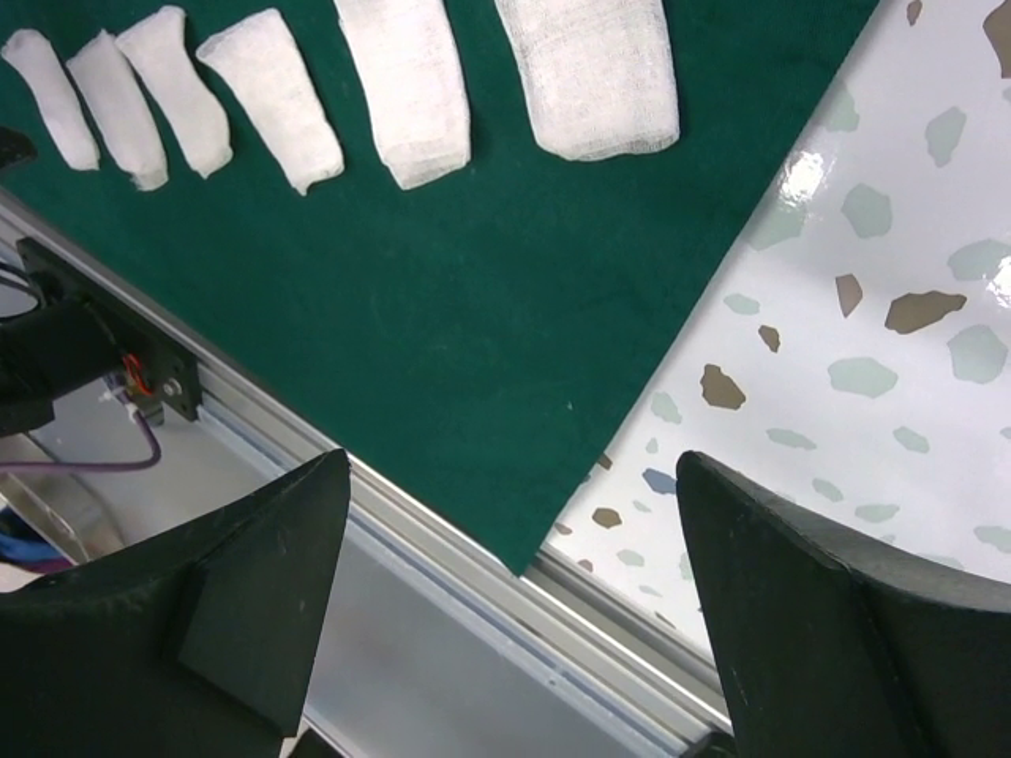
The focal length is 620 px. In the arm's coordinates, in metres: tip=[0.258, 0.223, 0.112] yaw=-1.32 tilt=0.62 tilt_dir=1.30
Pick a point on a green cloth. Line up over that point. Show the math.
Green cloth: at (471, 324)
Spot straight below the gripper: (663, 309)
Error right in the picture ≈ -0.085 m
Error up in the picture ≈ -0.029 m
Picture right, in the arm's axes = (cos(yaw), sin(yaw)) = (cos(-1.32), sin(-1.32)) = (0.248, -0.969)
Picture up, in the arm's axes = (-sin(yaw), cos(yaw)) = (0.969, 0.248)
Move = error right × picture right + error up × picture up = -0.085 × (0.248, -0.969) + (-0.029) × (0.969, 0.248) = (-0.049, 0.075) m
Goal = tip + move = (0.258, 0.223) + (-0.049, 0.075) = (0.209, 0.298) m
Distance to move = √((-0.049)² + 0.075²) = 0.090 m
Lined up already (within 0.02 m)? 0.090 ≥ 0.02, so no
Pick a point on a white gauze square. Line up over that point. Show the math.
White gauze square: at (594, 63)
Spot straight below the gripper: (663, 309)
Error right in the picture ≈ -0.030 m
Error up in the picture ≈ 0.077 m
Picture right, in the arm's axes = (cos(yaw), sin(yaw)) = (cos(-1.32), sin(-1.32)) = (0.248, -0.969)
Picture up, in the arm's axes = (-sin(yaw), cos(yaw)) = (0.969, 0.248)
Move = error right × picture right + error up × picture up = -0.030 × (0.248, -0.969) + 0.077 × (0.969, 0.248) = (0.067, 0.048) m
Goal = tip + move = (0.258, 0.223) + (0.067, 0.048) = (0.325, 0.271) m
Distance to move = √(0.067² + 0.048²) = 0.082 m
Lined up already (within 0.02 m)? 0.082 ≥ 0.02, so no
